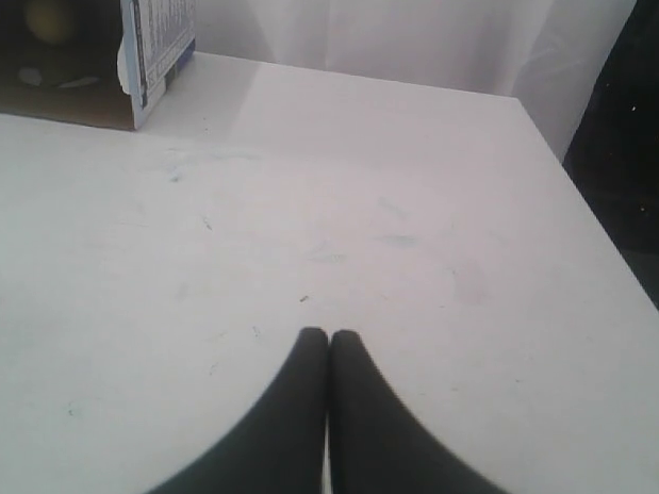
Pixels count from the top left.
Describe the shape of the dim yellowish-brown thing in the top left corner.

Rounded

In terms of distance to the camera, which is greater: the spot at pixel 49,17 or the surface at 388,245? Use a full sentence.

Given the spot at pixel 49,17 and the surface at 388,245, the farther one from the lens is the spot at pixel 49,17.

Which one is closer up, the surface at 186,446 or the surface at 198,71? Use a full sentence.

Comparing how far the surface at 186,446 and the surface at 198,71 are from the camera, the nearer is the surface at 186,446.

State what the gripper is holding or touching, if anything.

The gripper doesn't appear to be holding anything.

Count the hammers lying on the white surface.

None

